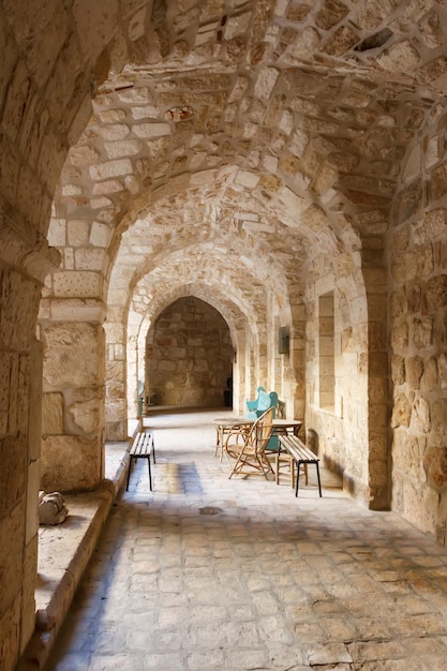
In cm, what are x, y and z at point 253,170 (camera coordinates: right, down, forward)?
(26, -144, 435)

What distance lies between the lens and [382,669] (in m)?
1.94

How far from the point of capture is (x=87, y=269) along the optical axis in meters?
3.77

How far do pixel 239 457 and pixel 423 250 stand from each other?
2829mm

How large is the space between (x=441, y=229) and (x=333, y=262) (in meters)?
1.39

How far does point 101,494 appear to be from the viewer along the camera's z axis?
3664 mm

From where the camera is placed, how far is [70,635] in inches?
85.1

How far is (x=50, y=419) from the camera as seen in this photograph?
371 cm

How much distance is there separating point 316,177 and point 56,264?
9.06ft

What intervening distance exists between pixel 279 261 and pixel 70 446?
380 cm

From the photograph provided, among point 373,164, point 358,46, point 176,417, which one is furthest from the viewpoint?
point 176,417

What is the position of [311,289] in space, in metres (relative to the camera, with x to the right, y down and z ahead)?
(1.12, -0.58, 6.35)

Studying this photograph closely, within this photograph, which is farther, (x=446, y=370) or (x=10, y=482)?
(x=446, y=370)

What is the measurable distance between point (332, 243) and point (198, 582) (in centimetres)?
302

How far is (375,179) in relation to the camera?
3.89 meters

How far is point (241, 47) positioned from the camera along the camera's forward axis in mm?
2732

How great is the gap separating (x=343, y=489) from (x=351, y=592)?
7.18 ft

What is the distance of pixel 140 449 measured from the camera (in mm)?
4777

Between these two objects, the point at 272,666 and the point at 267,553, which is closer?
the point at 272,666

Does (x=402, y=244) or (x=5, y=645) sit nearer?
(x=5, y=645)

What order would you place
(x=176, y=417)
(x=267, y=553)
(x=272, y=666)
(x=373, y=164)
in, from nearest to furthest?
(x=272, y=666), (x=267, y=553), (x=373, y=164), (x=176, y=417)

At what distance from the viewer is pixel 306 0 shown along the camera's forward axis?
2.37 metres

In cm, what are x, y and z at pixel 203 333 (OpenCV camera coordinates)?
(-57, -5, 1391)
